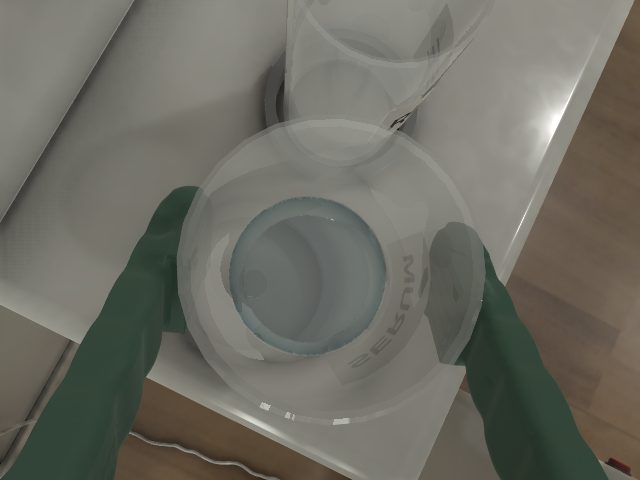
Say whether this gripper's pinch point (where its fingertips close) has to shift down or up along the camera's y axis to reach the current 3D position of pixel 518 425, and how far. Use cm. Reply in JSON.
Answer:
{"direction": "down", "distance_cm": 3.5}

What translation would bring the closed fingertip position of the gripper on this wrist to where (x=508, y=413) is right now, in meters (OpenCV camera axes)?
(0.040, 0.034, -0.064)

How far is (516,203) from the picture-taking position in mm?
335

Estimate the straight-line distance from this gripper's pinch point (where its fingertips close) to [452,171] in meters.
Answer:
0.183

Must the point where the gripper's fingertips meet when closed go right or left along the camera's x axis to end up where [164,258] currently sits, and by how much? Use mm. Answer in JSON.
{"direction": "left", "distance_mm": 40}

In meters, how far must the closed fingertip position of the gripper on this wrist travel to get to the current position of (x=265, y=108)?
0.162

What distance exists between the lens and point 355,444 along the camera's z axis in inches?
12.22

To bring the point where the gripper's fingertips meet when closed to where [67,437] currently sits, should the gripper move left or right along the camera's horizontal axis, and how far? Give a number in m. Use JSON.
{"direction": "left", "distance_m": 0.040}

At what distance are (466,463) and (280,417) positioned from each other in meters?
0.370

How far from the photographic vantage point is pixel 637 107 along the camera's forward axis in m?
1.175

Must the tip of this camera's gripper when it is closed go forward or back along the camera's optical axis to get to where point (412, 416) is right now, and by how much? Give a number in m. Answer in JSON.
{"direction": "forward", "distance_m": 0.139}

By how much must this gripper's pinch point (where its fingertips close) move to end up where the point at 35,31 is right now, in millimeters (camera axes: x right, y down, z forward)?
(-133, -101, 68)

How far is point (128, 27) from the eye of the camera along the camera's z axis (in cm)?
32.2

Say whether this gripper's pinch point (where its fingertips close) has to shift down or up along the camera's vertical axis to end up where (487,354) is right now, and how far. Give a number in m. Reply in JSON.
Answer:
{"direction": "down", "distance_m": 0.024}

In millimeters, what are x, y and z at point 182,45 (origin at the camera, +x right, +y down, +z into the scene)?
(-85, -120, 324)

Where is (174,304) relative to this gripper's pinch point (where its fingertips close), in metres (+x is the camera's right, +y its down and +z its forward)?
(-0.040, 0.014, -0.035)

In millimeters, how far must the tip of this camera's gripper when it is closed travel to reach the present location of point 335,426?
171

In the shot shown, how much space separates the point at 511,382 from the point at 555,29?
313 millimetres

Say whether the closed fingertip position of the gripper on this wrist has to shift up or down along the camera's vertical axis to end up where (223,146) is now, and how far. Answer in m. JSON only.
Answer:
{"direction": "up", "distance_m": 0.061}
